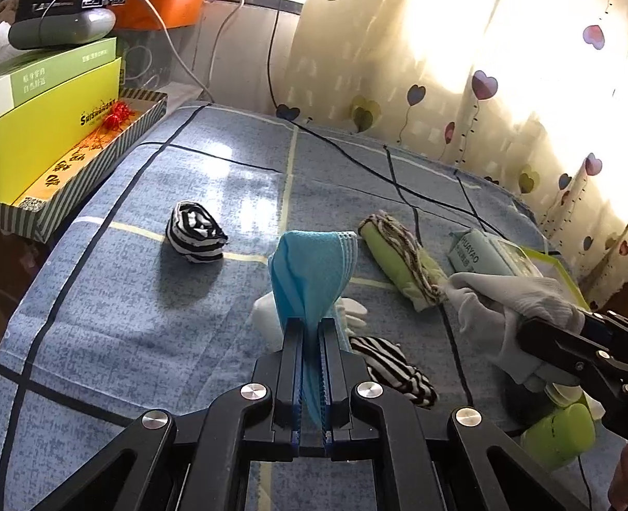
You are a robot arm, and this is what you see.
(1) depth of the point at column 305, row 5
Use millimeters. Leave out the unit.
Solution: 410
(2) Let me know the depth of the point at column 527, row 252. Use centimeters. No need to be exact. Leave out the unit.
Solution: 42
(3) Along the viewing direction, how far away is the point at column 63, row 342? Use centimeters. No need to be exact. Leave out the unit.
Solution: 15
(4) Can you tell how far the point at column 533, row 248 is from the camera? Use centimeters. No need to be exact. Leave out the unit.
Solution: 50
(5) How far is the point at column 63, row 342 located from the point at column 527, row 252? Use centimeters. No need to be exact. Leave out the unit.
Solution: 57
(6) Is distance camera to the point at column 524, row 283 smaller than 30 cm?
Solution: yes
